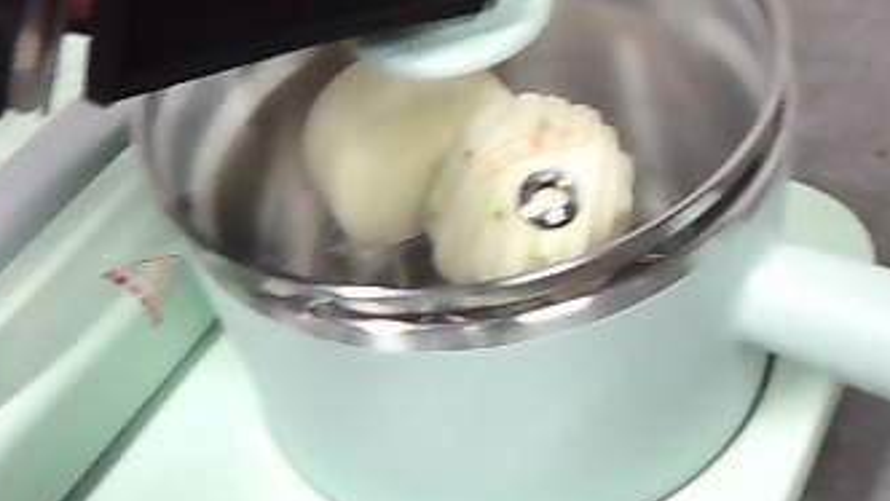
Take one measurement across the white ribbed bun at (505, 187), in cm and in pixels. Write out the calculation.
Real size ≈ 5.5 cm
Edge pixels: (426, 207), (626, 157)
Apparent size = √((626 − 426)² + (207 − 157)²) = 206 px
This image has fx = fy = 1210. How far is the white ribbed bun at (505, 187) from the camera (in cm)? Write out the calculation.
Distance = focal length × real size / apparent size = 1210 × 5.5 / 206 = 32.3 cm
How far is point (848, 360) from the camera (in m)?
0.28
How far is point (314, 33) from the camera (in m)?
0.26
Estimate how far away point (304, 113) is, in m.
0.34
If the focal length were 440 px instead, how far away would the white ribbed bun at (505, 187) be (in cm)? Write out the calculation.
Distance = focal length × real size / apparent size = 440 × 5.5 / 206 = 11.7 cm
